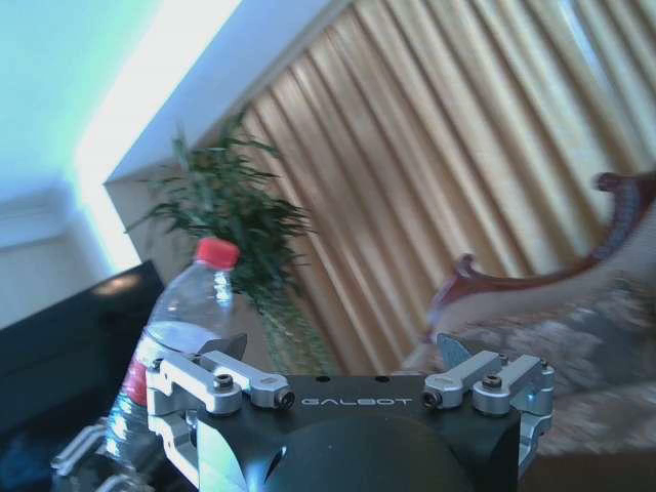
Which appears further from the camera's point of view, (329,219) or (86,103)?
(329,219)

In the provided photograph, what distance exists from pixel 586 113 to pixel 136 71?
2199 mm

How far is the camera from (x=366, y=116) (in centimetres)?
234.4

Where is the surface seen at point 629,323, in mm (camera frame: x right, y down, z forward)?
(907, 221, 1179)

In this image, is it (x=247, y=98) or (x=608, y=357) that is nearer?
(x=608, y=357)

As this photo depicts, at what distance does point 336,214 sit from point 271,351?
0.973 meters

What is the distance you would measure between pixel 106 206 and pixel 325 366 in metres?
1.801

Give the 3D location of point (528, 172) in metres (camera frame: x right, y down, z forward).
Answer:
(0.996, -0.372, 1.944)

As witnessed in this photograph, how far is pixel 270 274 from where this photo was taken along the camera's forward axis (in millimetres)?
2119

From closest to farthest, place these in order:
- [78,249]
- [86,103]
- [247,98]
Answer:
[86,103], [247,98], [78,249]

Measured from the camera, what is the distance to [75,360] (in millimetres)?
2169

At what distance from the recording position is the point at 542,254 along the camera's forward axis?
1.983 metres

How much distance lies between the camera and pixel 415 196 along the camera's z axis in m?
2.308

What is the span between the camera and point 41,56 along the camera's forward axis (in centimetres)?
175.5

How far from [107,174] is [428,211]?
2.037 m

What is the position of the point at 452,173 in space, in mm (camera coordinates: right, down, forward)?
(691, -405, 2153)

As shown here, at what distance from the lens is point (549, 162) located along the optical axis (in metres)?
1.885

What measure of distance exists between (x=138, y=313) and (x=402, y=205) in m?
1.660

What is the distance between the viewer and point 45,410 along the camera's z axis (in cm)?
208.8

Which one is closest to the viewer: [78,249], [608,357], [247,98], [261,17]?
[608,357]

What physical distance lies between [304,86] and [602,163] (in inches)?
65.90

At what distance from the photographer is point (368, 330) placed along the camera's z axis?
8.835 feet

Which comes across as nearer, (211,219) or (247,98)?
(211,219)
